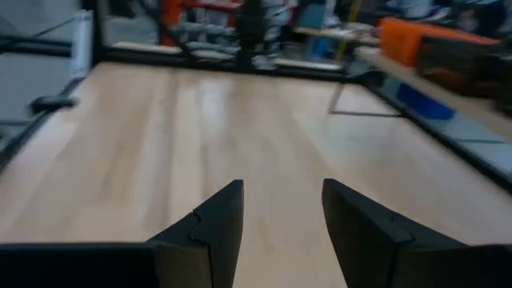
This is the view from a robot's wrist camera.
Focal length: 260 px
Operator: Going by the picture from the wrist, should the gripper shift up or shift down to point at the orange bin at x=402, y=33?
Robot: up
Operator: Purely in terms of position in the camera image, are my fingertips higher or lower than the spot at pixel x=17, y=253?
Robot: higher
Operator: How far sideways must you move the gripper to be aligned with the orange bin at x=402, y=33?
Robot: 22.5 centimeters right
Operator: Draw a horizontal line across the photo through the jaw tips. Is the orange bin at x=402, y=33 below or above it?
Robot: above
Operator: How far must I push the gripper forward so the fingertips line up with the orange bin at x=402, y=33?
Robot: 35.9 centimeters
